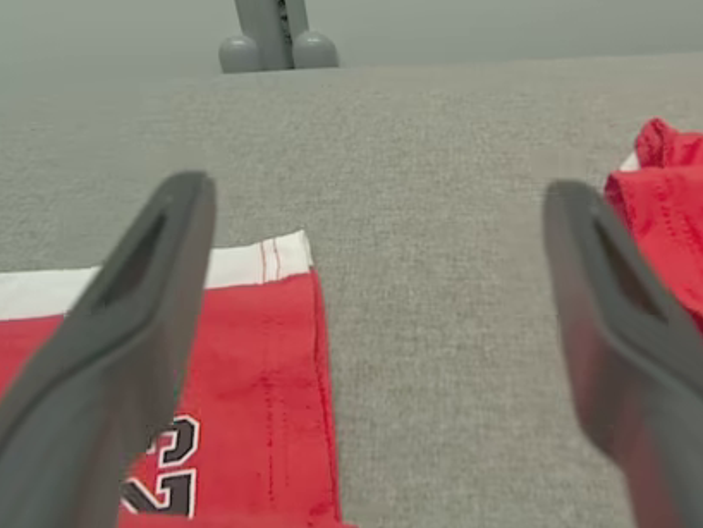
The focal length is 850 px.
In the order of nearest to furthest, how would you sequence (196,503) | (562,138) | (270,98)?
(196,503), (562,138), (270,98)

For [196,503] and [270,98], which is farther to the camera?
[270,98]

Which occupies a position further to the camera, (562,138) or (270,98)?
(270,98)

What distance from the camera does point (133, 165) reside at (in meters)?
0.387

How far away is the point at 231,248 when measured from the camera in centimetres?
32.8

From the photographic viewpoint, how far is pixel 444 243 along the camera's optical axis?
0.313 m

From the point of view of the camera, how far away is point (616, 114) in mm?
376

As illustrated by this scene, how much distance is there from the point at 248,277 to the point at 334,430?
0.075 metres

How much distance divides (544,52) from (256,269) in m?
0.499

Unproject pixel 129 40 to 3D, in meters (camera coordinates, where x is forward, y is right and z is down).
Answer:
(0.779, -0.208, -0.210)

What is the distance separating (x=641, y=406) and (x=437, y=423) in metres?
0.180

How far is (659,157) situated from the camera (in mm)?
298

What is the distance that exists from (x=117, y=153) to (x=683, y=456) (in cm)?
36.0

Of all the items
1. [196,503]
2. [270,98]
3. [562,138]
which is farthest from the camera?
[270,98]

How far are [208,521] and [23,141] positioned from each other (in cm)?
27.8

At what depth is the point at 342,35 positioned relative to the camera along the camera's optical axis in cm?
74.4

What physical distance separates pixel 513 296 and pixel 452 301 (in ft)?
0.067

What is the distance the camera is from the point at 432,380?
0.267 metres

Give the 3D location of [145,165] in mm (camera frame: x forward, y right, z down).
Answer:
(386, -94, -46)

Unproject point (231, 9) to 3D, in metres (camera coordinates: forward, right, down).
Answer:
(0.743, -0.109, -0.230)

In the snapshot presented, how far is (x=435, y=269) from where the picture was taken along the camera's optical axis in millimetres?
304

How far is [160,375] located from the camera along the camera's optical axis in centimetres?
8.8
